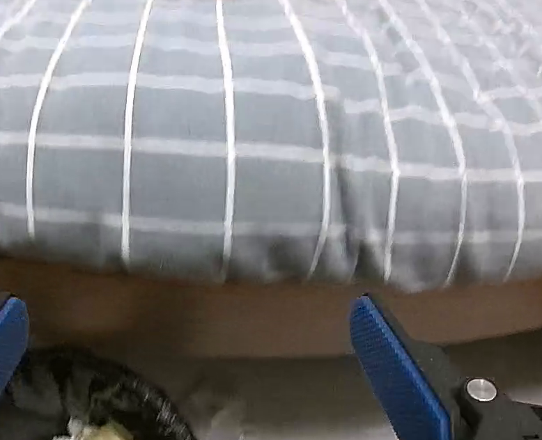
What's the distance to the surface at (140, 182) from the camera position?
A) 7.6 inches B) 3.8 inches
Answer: A
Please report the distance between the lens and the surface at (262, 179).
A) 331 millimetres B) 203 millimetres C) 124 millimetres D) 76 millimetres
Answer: B
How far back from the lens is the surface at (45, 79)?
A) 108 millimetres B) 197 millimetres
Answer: B
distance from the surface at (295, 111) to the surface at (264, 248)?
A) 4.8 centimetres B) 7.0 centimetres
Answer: B
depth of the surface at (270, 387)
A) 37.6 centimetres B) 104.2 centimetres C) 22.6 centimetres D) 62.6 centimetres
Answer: D
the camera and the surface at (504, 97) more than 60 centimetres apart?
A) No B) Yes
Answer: A
